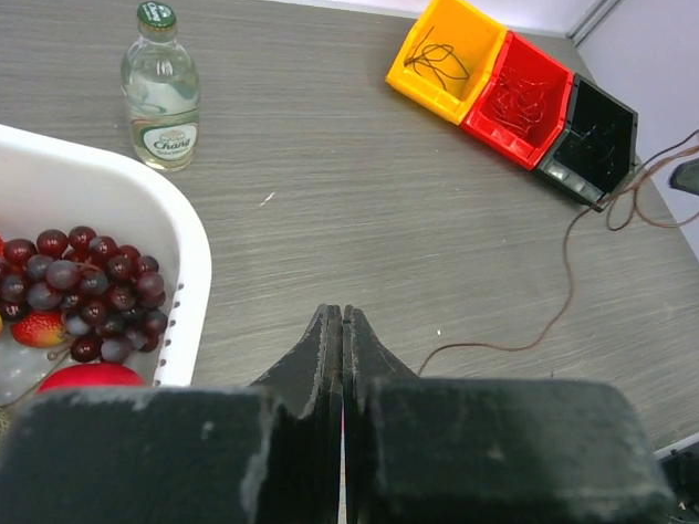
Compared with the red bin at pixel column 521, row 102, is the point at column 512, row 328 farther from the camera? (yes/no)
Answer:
No.
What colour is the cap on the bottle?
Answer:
The bottle's cap is green.
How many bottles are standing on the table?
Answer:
There is one bottle on the table.
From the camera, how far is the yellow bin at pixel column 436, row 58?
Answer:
About 67.9 cm.
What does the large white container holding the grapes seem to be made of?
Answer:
White plastic
